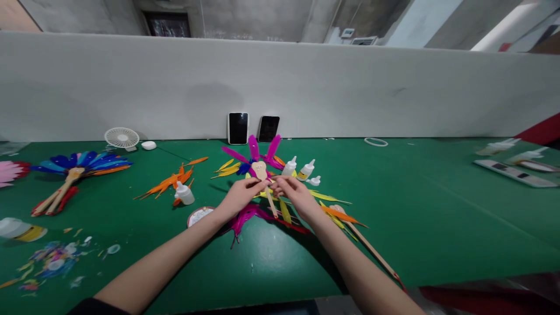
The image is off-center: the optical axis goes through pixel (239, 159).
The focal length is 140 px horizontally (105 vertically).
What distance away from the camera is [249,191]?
26.3 cm

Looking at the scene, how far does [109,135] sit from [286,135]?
68.0 centimetres

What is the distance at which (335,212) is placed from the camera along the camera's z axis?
1.064 feet

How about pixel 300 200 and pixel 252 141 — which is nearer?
pixel 300 200

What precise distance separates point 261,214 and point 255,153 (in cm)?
18.6

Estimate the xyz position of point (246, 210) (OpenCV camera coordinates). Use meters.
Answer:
(0.017, 0.158, 0.326)

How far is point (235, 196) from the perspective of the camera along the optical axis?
0.253 meters

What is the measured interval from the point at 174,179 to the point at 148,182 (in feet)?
0.251

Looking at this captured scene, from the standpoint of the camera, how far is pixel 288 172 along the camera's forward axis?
0.395 m

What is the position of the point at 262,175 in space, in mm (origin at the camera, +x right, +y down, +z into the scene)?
(49, 44, 292)

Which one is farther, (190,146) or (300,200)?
(190,146)

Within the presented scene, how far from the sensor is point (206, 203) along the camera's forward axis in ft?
1.166

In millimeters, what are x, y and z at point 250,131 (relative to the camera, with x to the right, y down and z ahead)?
(46, -152, 574)

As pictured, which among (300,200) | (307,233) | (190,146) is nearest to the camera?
(300,200)

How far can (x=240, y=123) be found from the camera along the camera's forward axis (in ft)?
1.818

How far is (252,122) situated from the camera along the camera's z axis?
0.564m

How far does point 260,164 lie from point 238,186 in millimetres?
73

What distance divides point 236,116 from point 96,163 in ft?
1.635

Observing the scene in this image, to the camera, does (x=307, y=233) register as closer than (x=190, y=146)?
Yes

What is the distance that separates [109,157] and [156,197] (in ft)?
0.916

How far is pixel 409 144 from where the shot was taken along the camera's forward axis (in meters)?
0.682

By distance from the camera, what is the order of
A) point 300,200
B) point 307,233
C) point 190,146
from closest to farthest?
1. point 300,200
2. point 307,233
3. point 190,146

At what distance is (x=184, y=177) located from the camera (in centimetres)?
42.6
